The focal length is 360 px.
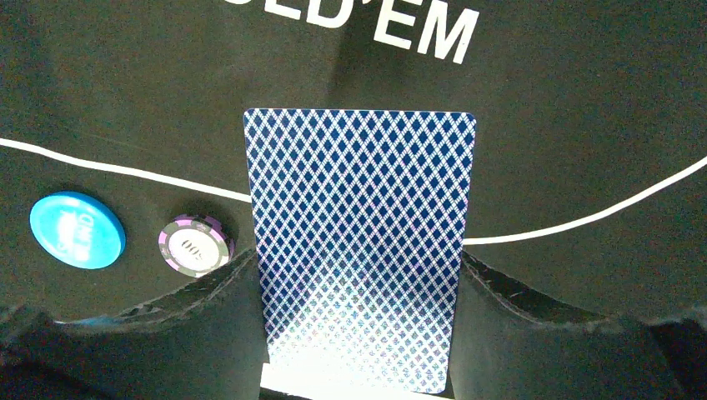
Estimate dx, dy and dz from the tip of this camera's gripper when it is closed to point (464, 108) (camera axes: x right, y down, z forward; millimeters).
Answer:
(53, -62, 23)

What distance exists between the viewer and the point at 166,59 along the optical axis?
0.165 meters

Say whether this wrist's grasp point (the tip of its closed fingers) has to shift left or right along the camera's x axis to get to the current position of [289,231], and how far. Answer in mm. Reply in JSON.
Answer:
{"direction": "left", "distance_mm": 19}

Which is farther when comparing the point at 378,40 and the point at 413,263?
the point at 378,40

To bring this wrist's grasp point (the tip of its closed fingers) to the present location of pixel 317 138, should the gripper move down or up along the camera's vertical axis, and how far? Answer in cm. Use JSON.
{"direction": "up", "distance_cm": 3.5}

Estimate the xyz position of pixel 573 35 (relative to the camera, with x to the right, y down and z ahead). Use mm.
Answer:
(95, -73, 156)

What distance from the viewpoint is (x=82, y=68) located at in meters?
0.168

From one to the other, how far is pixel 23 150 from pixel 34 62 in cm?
5.0

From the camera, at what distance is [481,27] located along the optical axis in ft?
0.510

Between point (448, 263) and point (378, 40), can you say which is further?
point (378, 40)

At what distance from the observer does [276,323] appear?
11.8 centimetres

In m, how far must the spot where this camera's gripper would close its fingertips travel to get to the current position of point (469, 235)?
0.085

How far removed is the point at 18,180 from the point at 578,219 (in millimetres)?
311

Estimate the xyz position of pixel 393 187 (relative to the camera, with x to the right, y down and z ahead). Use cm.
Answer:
(1.0, -0.4, 10.1)

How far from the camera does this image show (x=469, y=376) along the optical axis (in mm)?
97

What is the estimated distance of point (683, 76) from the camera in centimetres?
16.2

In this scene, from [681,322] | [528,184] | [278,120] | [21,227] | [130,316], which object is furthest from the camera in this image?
[21,227]

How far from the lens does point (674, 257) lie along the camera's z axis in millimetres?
208

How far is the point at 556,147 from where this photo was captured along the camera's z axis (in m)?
0.179

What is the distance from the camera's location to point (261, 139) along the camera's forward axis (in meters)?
0.102

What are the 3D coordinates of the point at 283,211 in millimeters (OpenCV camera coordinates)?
(-22, 3, 107)

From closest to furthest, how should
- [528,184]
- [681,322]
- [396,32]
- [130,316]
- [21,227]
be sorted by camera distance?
[681,322] → [130,316] → [396,32] → [528,184] → [21,227]

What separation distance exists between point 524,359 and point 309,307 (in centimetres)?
6.7

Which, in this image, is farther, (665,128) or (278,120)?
(665,128)

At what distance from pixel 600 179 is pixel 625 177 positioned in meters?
0.013

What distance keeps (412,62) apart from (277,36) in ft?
0.203

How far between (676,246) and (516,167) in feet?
0.368
